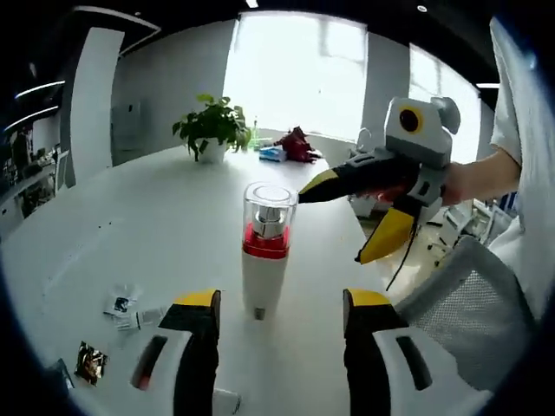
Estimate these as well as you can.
**Question:** Where along the depth axis is the potted plant at x=211, y=130, counting from the camera? I need it in metres. No need to be exact.
**Answer:** around 0.7 metres

**Question:** If I'm looking through this camera, how far away is the surface at x=347, y=236? I need it in metres. No need to be exact.
**Answer:** around 0.4 metres

**Question:** How big is the depth gap between the surface at x=333, y=137 and the surface at x=235, y=359? I need it in metres. No need to be exact.
**Answer:** around 1.9 metres

**Question:** What's the depth to the surface at x=189, y=102? I need it in metres. No need to be exact.
**Answer:** around 2.0 metres

**Question:** If I'm looking through this camera, how far away is the surface at x=362, y=95? I need it in metres. No need to be exact.
**Answer:** around 1.8 metres

**Question:** Find which of the surface at x=304, y=305 and the surface at x=179, y=113 lies farther from the camera.
**Answer:** the surface at x=179, y=113

**Question:** Now find how far the surface at x=189, y=102 is from the potted plant at x=211, y=130. I need it in metres. No need to be exact.
**Answer:** around 1.9 metres

